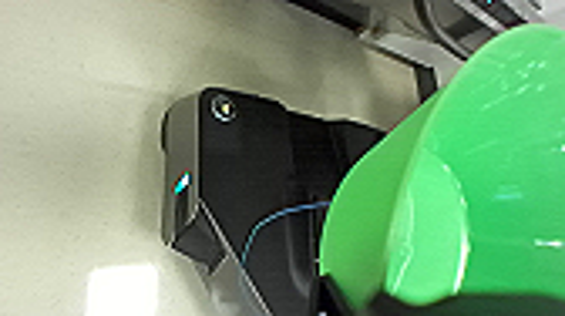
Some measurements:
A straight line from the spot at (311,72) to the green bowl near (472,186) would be 1127 mm long.
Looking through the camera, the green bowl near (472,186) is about 202 mm away.
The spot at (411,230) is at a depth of 193 mm.
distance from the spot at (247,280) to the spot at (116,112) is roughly 567 mm
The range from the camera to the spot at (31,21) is 759 mm.
